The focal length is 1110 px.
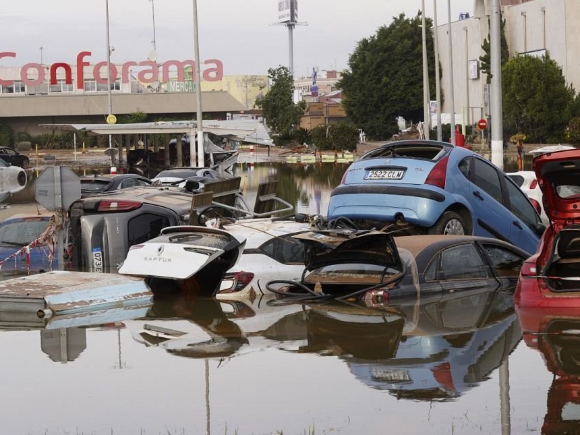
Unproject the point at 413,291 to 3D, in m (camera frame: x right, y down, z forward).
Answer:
(1.38, 0.82, 12.40)

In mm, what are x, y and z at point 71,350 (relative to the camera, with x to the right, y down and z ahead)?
(-2128, 1296, 10858)

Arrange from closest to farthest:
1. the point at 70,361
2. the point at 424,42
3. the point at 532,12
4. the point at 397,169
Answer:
the point at 70,361
the point at 397,169
the point at 424,42
the point at 532,12

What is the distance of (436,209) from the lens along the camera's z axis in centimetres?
1468

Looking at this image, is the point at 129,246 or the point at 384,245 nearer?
the point at 384,245

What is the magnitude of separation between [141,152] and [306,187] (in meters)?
16.5

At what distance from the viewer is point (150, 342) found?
1113cm

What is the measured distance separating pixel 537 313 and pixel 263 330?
2892 millimetres

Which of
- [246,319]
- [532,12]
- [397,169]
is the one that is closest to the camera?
[246,319]

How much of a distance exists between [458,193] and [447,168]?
38 cm

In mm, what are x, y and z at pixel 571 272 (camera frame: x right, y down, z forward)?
(3076, 597, 12062)

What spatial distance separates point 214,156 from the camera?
157ft

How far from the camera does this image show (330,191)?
34.6 m

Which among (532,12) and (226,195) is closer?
(226,195)

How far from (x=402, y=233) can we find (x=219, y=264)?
268cm

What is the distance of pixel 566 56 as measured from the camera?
7184 cm

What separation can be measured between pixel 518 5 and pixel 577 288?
232 feet

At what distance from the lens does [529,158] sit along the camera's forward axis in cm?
5601

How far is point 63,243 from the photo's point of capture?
15379 mm

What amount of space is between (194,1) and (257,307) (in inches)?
1002

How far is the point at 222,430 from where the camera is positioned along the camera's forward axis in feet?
24.9

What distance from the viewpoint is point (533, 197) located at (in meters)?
22.0

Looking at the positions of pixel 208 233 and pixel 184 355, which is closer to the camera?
pixel 184 355
